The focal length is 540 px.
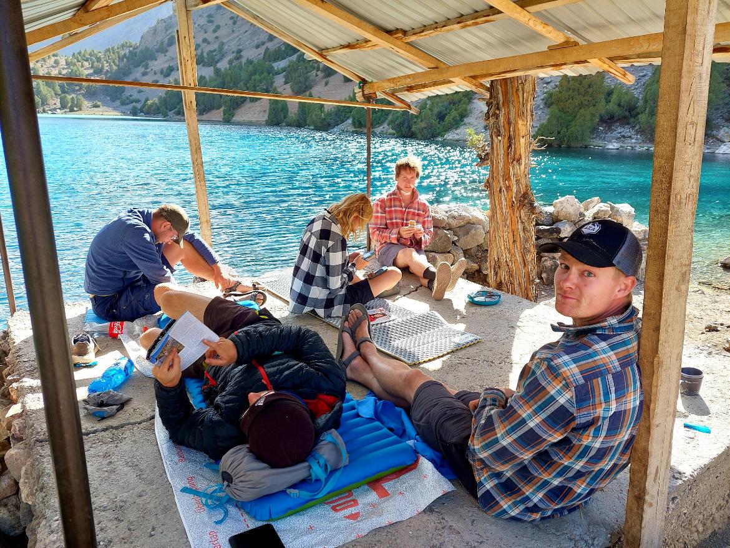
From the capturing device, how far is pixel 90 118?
59594 mm

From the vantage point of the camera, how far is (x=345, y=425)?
2613 mm

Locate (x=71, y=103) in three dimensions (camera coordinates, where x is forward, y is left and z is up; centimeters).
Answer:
(6291, 3406, 1973)

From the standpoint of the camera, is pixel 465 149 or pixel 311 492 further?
pixel 465 149

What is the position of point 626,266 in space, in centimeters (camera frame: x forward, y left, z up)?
(183, -88, 3)

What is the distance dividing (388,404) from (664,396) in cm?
136

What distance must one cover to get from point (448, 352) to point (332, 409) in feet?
4.70

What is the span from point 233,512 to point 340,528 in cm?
42

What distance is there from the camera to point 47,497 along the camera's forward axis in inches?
87.2

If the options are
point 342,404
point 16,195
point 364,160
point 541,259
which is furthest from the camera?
point 364,160

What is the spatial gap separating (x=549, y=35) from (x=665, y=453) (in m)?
2.76

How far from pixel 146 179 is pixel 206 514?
873 inches

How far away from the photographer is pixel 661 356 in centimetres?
183

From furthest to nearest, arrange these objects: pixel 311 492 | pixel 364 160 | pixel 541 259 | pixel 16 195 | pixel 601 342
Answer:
1. pixel 364 160
2. pixel 541 259
3. pixel 311 492
4. pixel 601 342
5. pixel 16 195

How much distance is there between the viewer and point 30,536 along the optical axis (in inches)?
94.6

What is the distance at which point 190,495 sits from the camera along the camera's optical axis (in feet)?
7.25

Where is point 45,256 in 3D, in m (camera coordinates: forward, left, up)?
(1.22, 0.72, 0.04)

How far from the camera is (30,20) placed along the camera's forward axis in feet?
11.9

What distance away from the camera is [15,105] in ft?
3.79

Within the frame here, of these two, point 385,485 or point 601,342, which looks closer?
point 601,342

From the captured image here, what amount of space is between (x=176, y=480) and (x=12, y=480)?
56.2 inches

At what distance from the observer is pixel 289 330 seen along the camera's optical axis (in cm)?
258

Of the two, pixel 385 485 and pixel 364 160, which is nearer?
pixel 385 485
